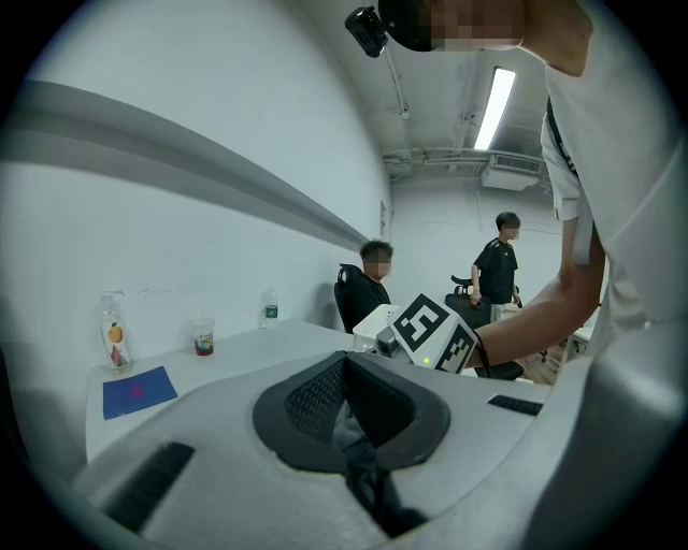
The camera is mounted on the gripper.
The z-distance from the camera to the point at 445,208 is 2570 mm.
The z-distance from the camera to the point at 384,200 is 2439 mm.
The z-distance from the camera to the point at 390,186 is 2889 mm.
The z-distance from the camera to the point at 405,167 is 2436 mm.
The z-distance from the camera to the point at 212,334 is 460 mm.
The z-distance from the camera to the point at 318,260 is 1263 mm.
